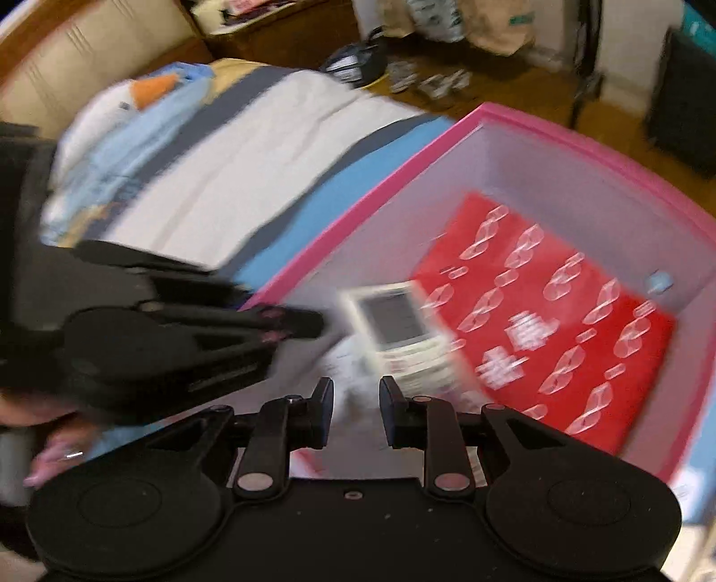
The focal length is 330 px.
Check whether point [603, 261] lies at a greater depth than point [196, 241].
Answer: No.
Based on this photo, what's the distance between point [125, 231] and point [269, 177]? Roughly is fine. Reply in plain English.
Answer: A string stretched from point [125, 231] to point [269, 177] would measure 26cm.
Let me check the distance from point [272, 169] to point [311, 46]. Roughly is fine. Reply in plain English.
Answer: The distance of point [272, 169] from point [311, 46] is about 68cm.
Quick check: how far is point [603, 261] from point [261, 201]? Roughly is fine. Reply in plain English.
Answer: The distance from point [603, 261] to point [261, 201] is 35cm.
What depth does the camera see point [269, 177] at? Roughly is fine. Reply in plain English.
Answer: Point [269, 177] has a depth from the camera of 37cm.
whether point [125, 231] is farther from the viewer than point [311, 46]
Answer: No.
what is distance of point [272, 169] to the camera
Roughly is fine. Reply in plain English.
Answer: Seen from the camera, point [272, 169] lies at a depth of 38cm.
